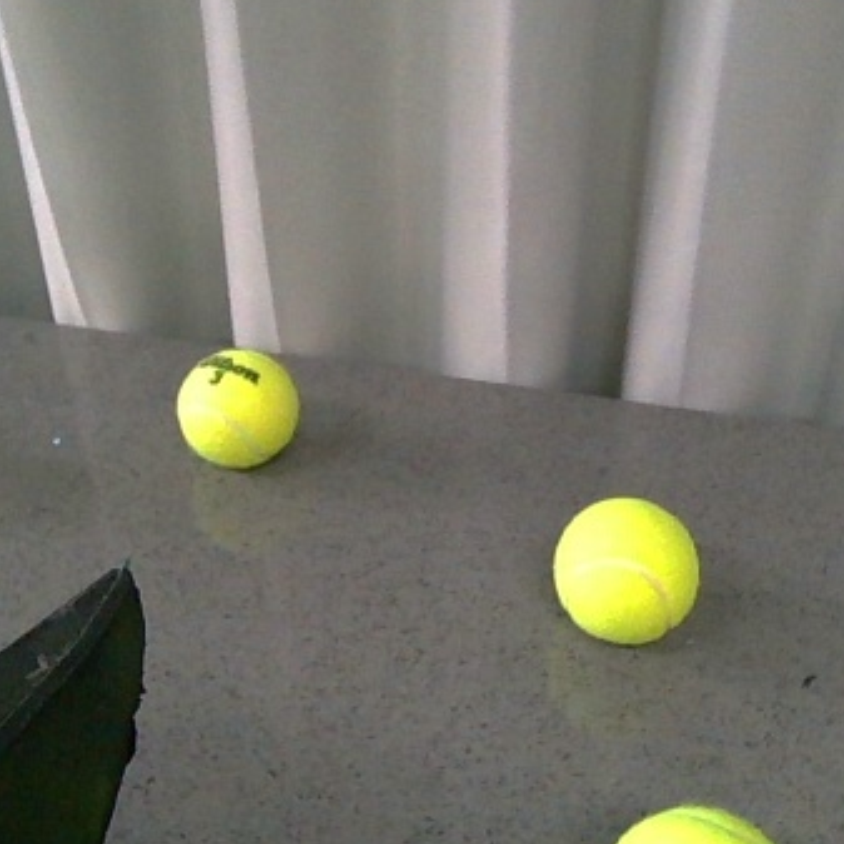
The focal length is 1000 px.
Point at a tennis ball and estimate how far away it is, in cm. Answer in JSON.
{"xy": [624, 557], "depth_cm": 44.6}
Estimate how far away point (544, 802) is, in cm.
40.1
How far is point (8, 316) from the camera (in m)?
0.769
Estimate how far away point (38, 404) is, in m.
0.649
